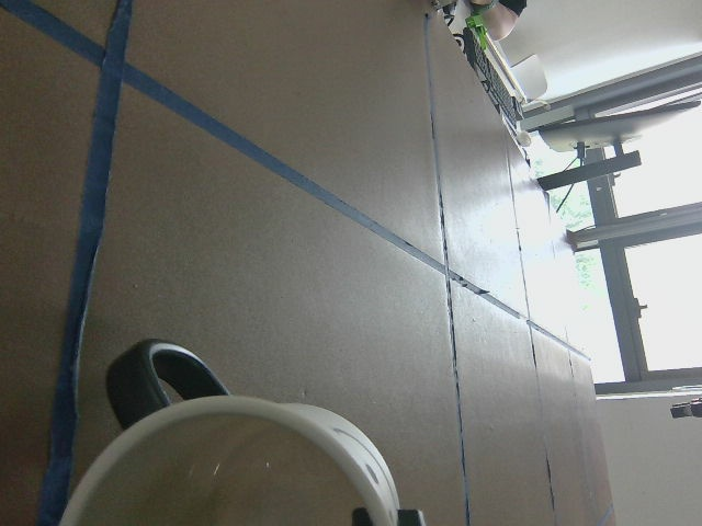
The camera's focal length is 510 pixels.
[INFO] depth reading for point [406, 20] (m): 0.581
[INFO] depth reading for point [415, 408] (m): 0.429
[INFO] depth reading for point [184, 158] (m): 0.251
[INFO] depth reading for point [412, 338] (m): 0.449
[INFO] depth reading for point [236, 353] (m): 0.259
